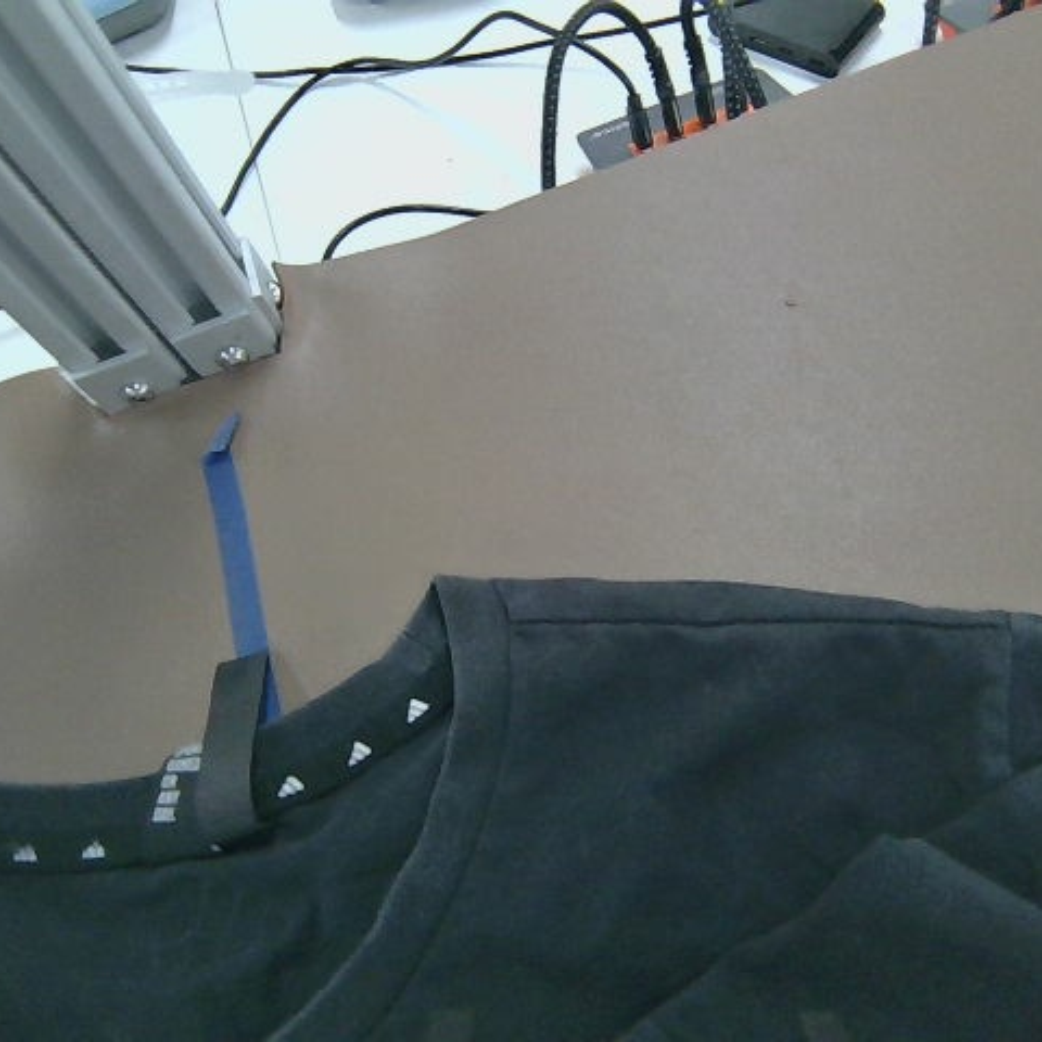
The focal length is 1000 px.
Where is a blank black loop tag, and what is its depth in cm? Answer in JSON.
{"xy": [224, 808], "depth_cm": 25.7}
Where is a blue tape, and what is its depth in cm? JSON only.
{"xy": [220, 467], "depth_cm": 31.7}
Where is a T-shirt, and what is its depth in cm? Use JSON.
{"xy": [600, 812], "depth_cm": 24.9}
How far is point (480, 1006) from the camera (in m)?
0.236
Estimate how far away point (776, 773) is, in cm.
24.6
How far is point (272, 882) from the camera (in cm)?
25.6
